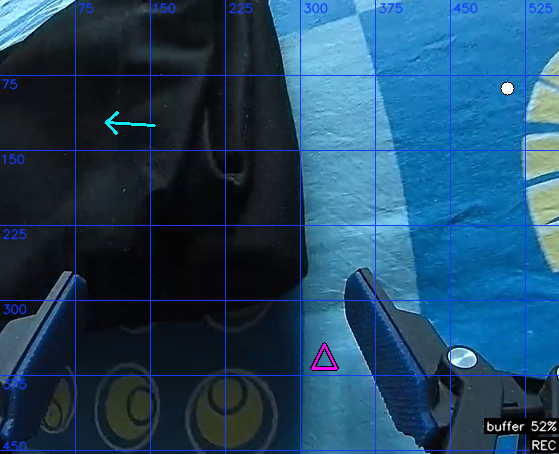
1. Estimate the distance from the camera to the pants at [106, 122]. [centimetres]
14.8 cm
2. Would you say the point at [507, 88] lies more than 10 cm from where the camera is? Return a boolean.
true
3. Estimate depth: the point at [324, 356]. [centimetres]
13.4 cm
